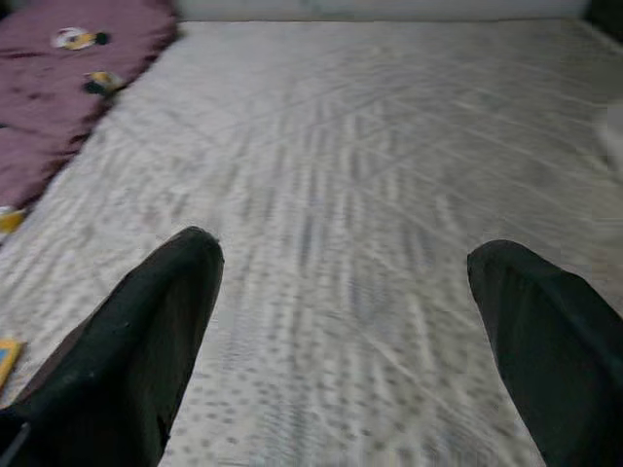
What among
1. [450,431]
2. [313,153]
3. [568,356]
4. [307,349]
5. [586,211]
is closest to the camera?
[568,356]

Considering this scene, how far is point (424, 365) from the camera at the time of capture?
1.334 feet

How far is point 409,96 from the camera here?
847mm

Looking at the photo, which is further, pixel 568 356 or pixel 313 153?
pixel 313 153

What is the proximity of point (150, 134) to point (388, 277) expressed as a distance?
21.29 inches

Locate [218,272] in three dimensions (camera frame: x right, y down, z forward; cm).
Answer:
(-2.4, 1.1, 10.2)

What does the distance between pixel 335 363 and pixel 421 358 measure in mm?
89

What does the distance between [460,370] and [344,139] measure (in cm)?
45.5

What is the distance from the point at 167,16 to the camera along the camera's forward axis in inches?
43.85

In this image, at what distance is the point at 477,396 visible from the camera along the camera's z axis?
1.258ft

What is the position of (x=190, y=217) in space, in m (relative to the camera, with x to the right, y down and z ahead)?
(-0.177, -0.021, 0.580)

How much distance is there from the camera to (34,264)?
0.525m

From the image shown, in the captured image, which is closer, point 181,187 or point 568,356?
point 568,356

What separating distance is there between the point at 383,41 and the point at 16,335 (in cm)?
104.5

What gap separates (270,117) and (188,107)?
18.4 cm

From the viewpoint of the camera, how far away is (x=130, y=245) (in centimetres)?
54.3

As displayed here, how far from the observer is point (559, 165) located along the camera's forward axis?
0.661 metres

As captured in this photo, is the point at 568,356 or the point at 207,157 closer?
the point at 568,356

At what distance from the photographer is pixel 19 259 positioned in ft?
1.745

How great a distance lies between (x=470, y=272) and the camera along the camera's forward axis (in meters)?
0.107

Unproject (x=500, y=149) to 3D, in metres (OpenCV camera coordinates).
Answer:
(0.331, -0.145, 0.699)

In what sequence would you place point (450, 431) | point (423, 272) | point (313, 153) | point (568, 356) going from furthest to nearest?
point (313, 153), point (423, 272), point (450, 431), point (568, 356)

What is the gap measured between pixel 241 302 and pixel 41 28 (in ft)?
3.471
